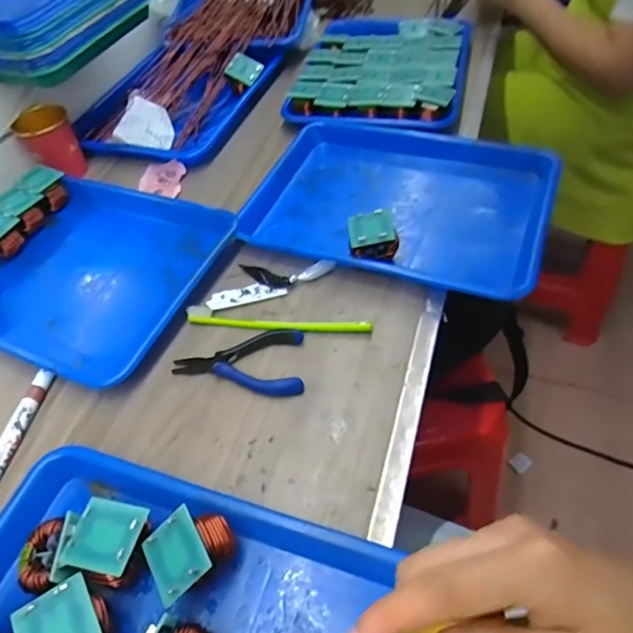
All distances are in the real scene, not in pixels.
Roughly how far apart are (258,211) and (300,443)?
0.980ft

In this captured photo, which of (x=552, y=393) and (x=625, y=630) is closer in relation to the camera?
(x=625, y=630)

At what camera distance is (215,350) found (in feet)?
1.593

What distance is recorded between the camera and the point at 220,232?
0.583 m

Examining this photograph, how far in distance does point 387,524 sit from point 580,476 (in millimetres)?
907

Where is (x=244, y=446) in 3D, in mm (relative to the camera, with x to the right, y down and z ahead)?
(-62, 112, 422)

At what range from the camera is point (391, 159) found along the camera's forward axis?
2.253 ft

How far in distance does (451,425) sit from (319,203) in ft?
1.136

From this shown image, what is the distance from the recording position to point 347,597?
13.38 inches

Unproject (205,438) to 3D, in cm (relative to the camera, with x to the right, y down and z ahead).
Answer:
(-9.7, 10.6, 42.9)

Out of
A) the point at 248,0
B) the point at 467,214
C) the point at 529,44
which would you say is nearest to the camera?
the point at 467,214

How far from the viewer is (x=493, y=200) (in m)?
0.609

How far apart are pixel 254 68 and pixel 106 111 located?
26.3 centimetres

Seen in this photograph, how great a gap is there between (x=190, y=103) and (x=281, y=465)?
616mm

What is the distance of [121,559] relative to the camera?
1.075 ft

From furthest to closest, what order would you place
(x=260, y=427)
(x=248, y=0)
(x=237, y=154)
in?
1. (x=248, y=0)
2. (x=237, y=154)
3. (x=260, y=427)

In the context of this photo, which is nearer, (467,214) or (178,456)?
(178,456)

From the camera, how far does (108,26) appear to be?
25.26 inches

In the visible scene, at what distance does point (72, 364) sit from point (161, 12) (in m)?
0.750

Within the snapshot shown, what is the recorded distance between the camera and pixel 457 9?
104.1 cm

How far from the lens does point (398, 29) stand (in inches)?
35.00

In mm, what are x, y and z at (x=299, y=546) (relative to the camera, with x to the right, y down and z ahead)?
(-12, 163, 348)

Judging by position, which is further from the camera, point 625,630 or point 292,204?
point 292,204
